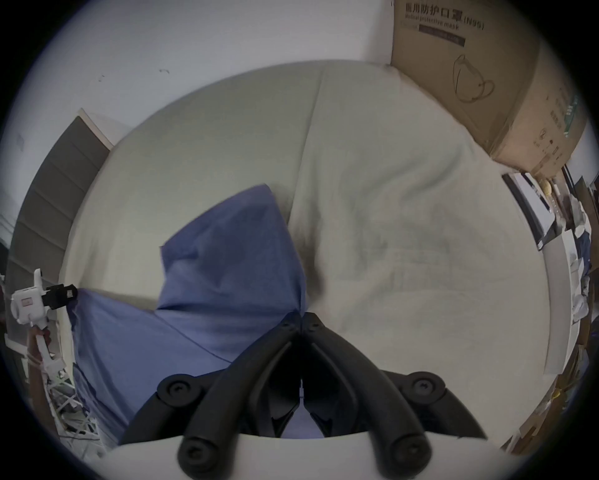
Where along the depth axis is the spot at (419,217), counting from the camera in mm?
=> 161
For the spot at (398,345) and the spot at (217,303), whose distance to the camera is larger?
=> spot at (217,303)
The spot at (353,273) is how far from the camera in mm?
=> 150
